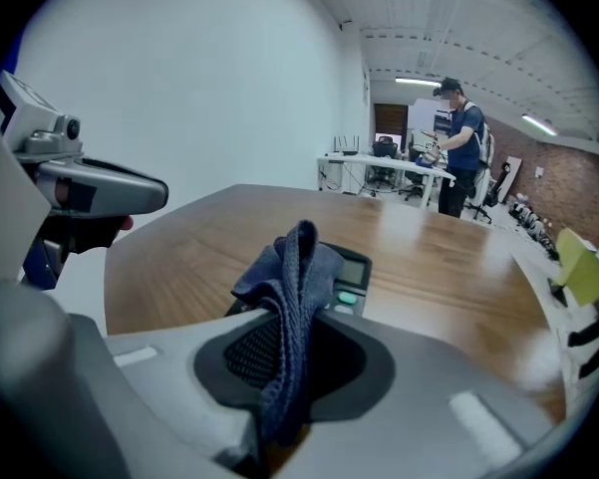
From where this photo was taken, how far away is the cloth at (288,309) in centimeters? Roughly is fine. Just the number. 9
I want the one farther from the camera, the point at (199,137) or the point at (330,116). point at (330,116)
the depth at the point at (195,181) in centimeters? Roughly is fine. Just the number. 60
Tell me how far into the scene the point at (178,299) sits, measured from the camera. (Unit: centimeters) Roughly is fine. Just the number. 20
Say how much deeper the point at (410,197) sits than the point at (270,323). (Unit: centimeters) Roughly is fine. Just the number. 259
